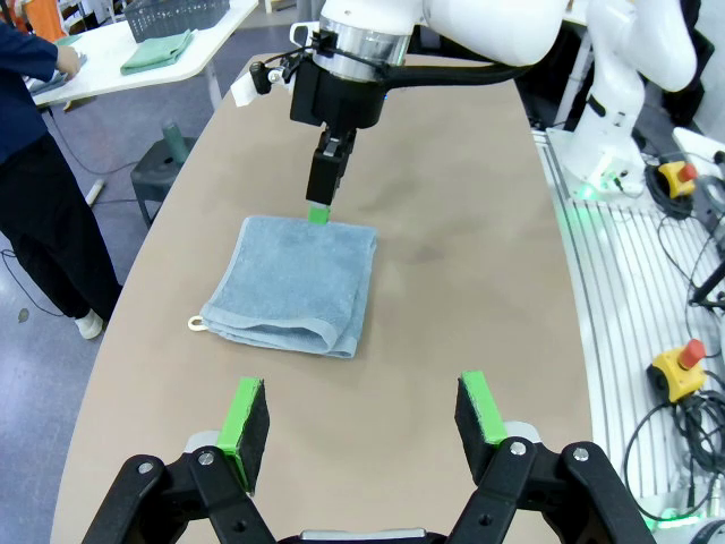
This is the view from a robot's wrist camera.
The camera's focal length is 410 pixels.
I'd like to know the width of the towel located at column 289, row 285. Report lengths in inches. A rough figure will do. around 7in
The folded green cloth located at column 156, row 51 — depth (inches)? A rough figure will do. around 35in
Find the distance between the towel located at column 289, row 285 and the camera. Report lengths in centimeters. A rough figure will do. around 50cm
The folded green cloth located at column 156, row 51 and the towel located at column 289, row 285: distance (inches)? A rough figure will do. around 34in
